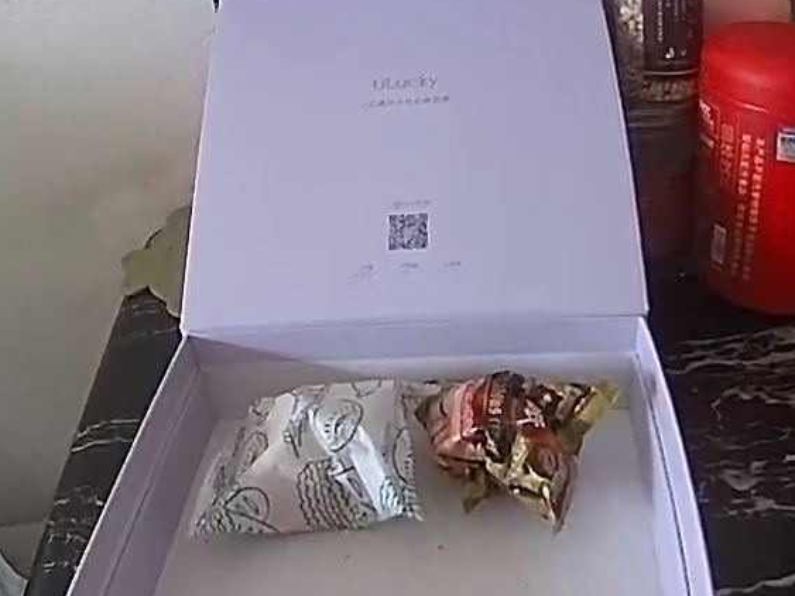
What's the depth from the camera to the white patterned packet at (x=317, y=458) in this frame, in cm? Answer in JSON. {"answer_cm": 36.0}
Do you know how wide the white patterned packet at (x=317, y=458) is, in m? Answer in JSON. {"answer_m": 0.062}
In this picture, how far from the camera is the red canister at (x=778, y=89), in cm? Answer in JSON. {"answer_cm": 37.3}
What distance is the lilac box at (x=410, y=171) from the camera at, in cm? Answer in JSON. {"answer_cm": 42.0}
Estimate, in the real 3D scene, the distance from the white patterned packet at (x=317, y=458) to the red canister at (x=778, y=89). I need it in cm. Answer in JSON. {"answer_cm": 29.6}
